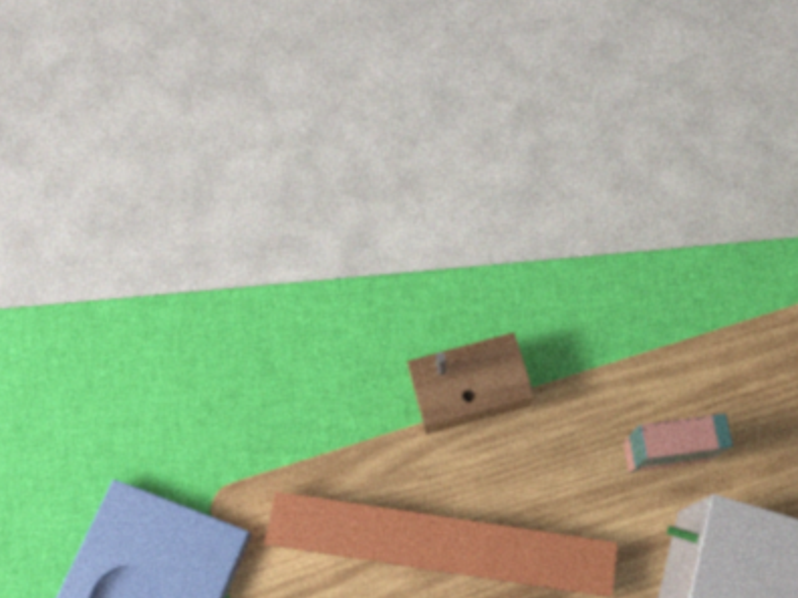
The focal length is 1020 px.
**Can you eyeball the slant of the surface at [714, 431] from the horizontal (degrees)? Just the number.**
0

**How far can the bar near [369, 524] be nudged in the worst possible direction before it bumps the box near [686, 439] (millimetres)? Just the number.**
40

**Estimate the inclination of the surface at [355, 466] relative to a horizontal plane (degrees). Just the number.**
0

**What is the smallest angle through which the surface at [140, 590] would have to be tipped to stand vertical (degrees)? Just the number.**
90

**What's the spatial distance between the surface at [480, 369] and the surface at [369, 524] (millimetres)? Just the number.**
102

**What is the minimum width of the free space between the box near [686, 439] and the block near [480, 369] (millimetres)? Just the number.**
56

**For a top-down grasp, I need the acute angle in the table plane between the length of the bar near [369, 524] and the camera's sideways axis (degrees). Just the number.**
9

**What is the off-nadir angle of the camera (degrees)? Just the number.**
18

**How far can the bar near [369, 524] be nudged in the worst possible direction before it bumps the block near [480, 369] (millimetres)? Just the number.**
44

